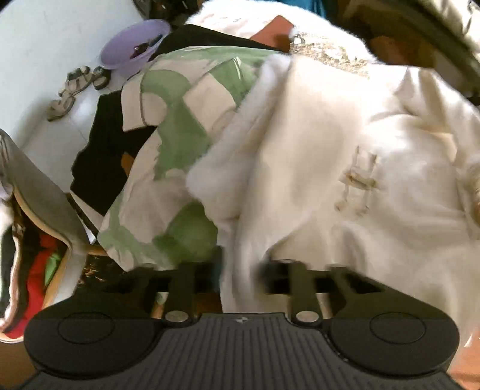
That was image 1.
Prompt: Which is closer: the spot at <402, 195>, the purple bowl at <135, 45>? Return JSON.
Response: {"answer": "spot at <402, 195>"}

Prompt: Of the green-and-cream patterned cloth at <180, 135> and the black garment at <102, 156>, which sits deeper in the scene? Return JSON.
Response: {"answer": "black garment"}

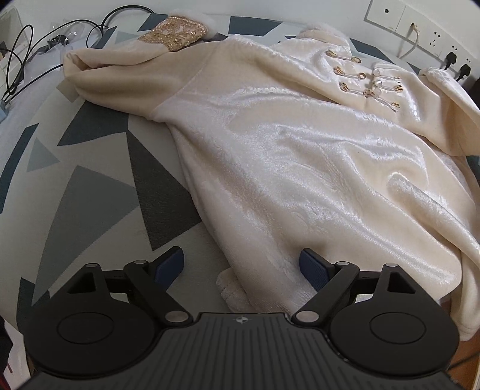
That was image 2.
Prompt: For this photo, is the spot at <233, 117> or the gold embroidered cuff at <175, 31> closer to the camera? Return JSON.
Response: {"answer": "spot at <233, 117>"}

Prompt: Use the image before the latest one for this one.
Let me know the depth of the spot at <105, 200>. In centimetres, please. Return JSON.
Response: {"answer_cm": 32.6}

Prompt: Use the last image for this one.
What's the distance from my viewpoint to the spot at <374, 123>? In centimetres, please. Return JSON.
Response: {"answer_cm": 20.9}

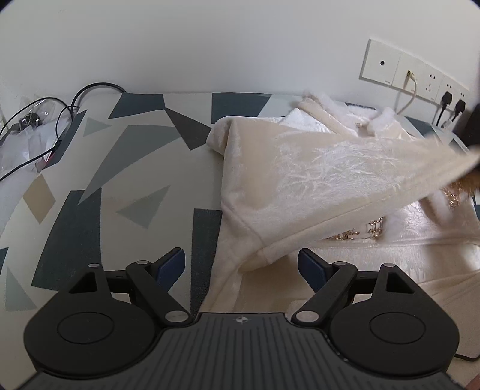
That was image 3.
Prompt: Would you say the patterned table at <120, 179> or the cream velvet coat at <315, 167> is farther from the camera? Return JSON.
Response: {"answer": "patterned table"}

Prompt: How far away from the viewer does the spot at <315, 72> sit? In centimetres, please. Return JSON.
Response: {"answer_cm": 35.9}

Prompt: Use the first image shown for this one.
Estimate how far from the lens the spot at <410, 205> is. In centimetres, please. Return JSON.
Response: {"answer_cm": 15.3}

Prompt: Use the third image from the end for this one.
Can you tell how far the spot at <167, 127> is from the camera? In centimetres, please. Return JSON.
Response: {"answer_cm": 23.0}

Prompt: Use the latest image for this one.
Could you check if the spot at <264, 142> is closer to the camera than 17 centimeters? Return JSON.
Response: {"answer": false}

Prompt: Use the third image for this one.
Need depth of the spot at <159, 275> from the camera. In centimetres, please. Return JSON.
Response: {"answer_cm": 10.0}

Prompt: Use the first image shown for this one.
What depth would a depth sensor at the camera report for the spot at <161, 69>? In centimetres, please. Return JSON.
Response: {"answer_cm": 23.3}

